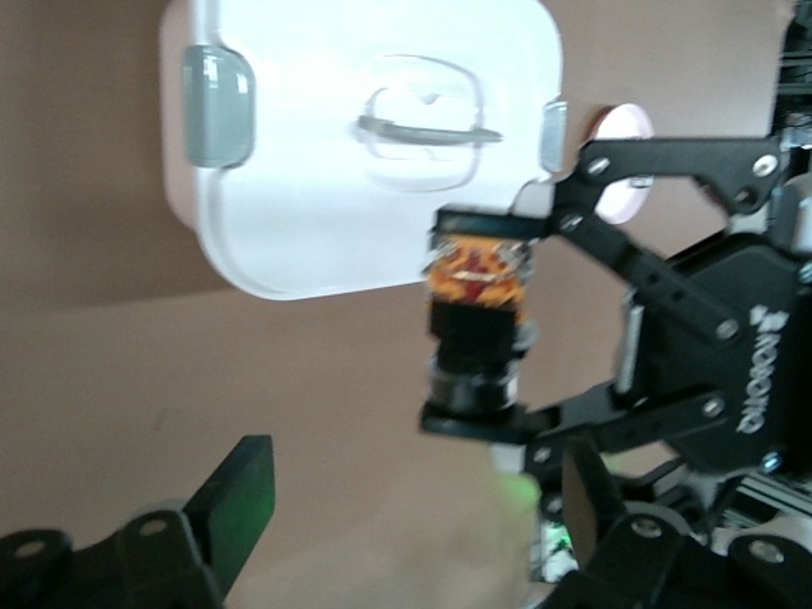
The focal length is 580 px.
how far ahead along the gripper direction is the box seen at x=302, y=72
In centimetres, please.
20.2 centimetres
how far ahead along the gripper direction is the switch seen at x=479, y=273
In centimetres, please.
1.0 centimetres
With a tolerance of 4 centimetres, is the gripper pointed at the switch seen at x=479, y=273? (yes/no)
No
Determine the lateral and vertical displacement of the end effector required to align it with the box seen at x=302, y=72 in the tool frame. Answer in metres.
0.082 metres left; 0.158 metres up
